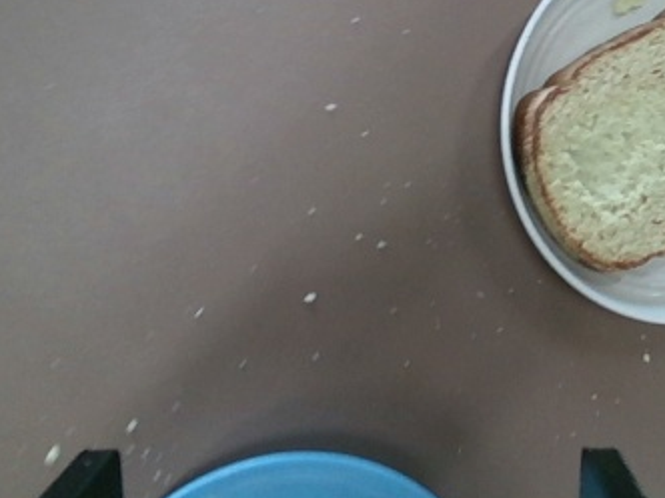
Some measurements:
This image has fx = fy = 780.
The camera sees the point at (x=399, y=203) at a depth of 38 cm.
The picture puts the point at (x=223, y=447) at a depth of 39 cm.
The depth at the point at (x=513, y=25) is 37 cm.
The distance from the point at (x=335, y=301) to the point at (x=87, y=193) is 13 cm.
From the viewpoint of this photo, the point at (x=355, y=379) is 39 cm away.
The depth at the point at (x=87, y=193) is 37 cm.
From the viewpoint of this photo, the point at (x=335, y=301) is 38 cm away.
